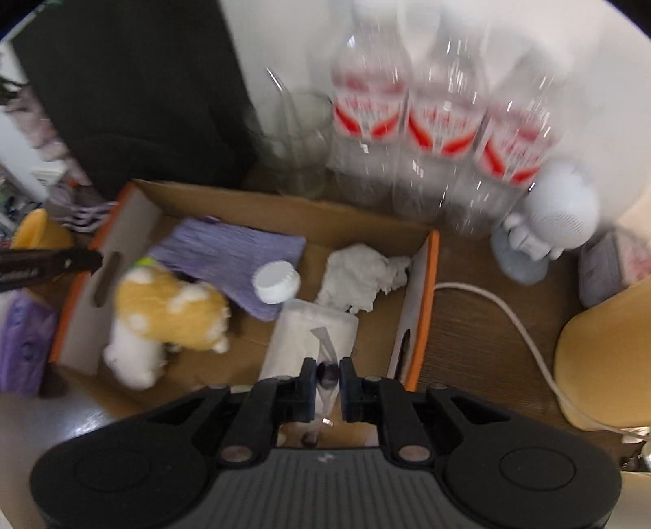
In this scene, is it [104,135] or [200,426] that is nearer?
[200,426]

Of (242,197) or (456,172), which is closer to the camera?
(456,172)

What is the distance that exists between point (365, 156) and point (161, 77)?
0.627 ft

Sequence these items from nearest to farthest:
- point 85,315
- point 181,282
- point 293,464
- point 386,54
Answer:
point 293,464 < point 386,54 < point 181,282 < point 85,315

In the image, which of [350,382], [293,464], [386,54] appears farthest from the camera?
[386,54]

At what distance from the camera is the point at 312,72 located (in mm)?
239

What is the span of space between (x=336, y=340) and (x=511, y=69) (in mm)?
260

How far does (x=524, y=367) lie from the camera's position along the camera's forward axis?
0.259m

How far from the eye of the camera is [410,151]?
23.2 centimetres

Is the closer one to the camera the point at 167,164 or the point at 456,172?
the point at 456,172

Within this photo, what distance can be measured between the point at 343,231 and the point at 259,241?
0.292ft

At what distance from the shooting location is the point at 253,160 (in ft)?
1.145

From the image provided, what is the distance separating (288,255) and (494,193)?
20.8 centimetres

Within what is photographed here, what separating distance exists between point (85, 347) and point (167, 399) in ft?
0.391

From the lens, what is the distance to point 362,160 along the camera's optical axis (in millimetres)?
258

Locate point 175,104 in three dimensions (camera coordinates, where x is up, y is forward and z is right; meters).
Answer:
(0.158, 0.194, -0.127)

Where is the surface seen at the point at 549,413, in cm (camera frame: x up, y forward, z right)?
(-12.8, 23.9, 23.6)

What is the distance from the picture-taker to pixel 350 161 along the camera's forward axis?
266 mm

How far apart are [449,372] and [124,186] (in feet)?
1.488

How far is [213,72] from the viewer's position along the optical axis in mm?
215

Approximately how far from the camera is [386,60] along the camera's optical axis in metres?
0.179

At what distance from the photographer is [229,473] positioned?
0.159 feet

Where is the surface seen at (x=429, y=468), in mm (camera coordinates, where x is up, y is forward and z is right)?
(-36, 52, 21)
